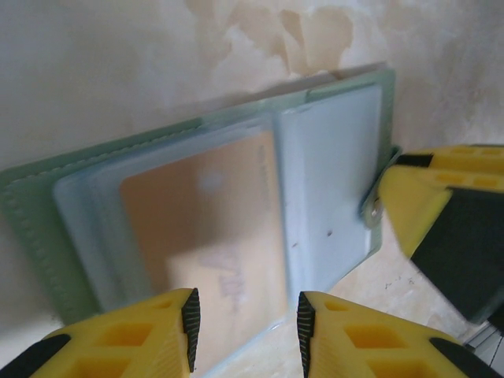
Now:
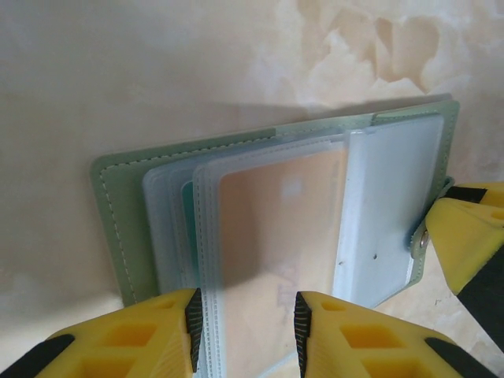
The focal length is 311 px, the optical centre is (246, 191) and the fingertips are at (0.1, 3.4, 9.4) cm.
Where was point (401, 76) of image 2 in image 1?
[317, 69]
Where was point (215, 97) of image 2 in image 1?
[99, 108]
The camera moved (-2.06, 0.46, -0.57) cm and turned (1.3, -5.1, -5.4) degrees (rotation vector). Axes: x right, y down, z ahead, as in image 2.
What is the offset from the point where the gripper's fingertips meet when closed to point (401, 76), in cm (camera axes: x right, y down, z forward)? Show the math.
Same point in image 1: (317, 69)
Lens distortion: small
Corrected for the turn = (317, 69) rotated by (-1.3, 5.1, 5.4) degrees = (357, 83)
Shift in x = 357 - 401 = -44 px
Pixels from centre = 357 - 246 = 111 px
Depth = (focal length · move right - pixels from centre · move ahead) / shift = (311 · (-2.06) - 111 · (-0.57)) / (-44) = (-640.66 - (-63.27)) / (-44) = -577.39 / (-44) = 13.1 cm
Right of the camera = (x - centre x) · depth / focal length = (401 - 246) · 13.1 / 311 = 6.5 cm
Down from the camera = (y - centre y) · depth / focal length = (76 - 191) · 13.1 / 311 = -4.8 cm
From the fingertips = (right, down, depth) - fingertips = (6.5, -4.8, 13.1) - (0.1, 3.4, 9.4) = (6.4, -8.2, 3.7) cm
Would closing now pinch that exact spot? no
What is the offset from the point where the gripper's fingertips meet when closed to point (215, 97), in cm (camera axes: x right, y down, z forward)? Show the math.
Same point in image 1: (99, 108)
Lens distortion: small
Corrected for the turn = (99, 108) rotated by (-1.3, 5.1, 5.4) degrees = (140, 107)
Shift in x = 140 - 215 = -75 px
Pixels from centre = 140 - 246 = -106 px
Depth = (focal length · move right - pixels from centre · move ahead) / shift = (311 · (-2.06) - (-106) · (-0.57)) / (-75) = (-640.66 - 60.42) / (-75) = -701.08 / (-75) = 9.3 cm
Right of the camera = (x - centre x) · depth / focal length = (215 - 246) · 9.3 / 311 = -0.9 cm
Down from the camera = (y - centre y) · depth / focal length = (97 - 191) · 9.3 / 311 = -2.8 cm
From the fingertips = (right, down, depth) - fingertips = (-0.9, -2.8, 9.3) - (0.1, 3.4, 9.4) = (-1.0, -6.2, -0.1) cm
Would closing now pinch that exact spot? no
